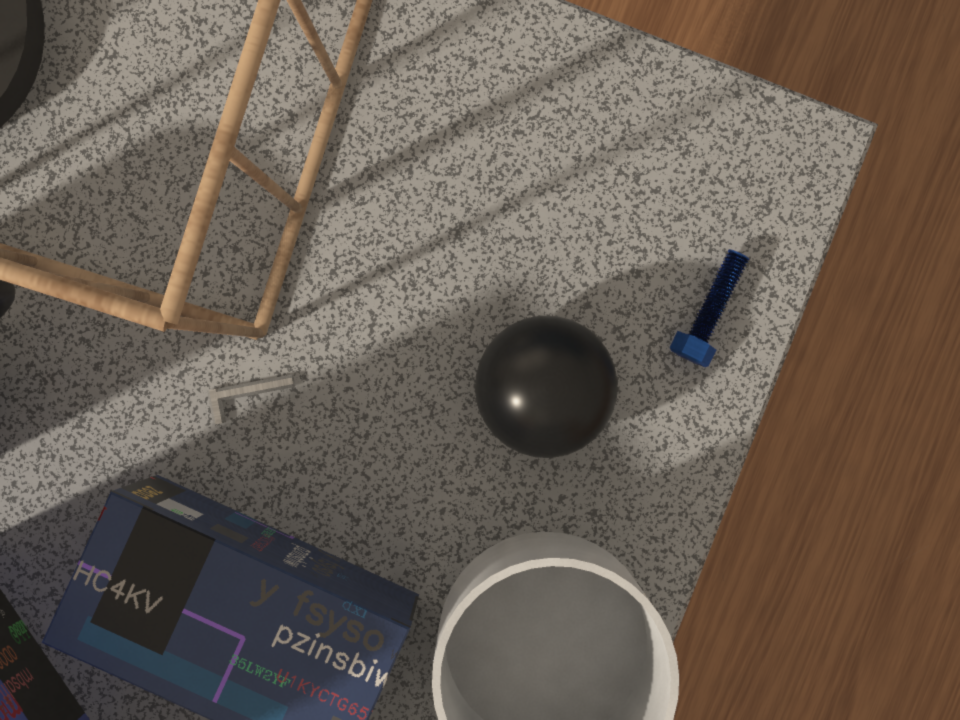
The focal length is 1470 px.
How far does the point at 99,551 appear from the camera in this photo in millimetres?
534

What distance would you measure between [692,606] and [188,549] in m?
1.005

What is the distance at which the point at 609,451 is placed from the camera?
61.3cm

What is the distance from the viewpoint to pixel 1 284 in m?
0.550

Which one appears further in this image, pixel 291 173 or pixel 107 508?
pixel 291 173

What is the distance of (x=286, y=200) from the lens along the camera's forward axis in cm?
56.1

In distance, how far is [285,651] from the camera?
1.750 feet

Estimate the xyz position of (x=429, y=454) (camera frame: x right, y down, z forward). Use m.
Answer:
(-0.021, 0.039, 0.613)

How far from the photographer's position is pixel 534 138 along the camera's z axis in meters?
0.613

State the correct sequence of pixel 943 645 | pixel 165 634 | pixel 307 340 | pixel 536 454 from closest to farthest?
pixel 165 634 < pixel 536 454 < pixel 307 340 < pixel 943 645

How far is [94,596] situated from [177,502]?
0.175 ft

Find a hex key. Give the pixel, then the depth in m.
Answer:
(243, 392), 0.608 m

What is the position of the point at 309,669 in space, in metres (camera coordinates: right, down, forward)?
(-0.062, 0.112, 0.533)

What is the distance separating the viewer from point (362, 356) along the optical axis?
613mm

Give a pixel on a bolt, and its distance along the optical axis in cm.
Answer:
(710, 312), 60.2 cm

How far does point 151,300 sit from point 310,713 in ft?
0.605

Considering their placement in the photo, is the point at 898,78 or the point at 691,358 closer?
the point at 691,358

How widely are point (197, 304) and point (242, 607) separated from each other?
142 millimetres

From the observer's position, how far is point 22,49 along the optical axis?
1.931ft
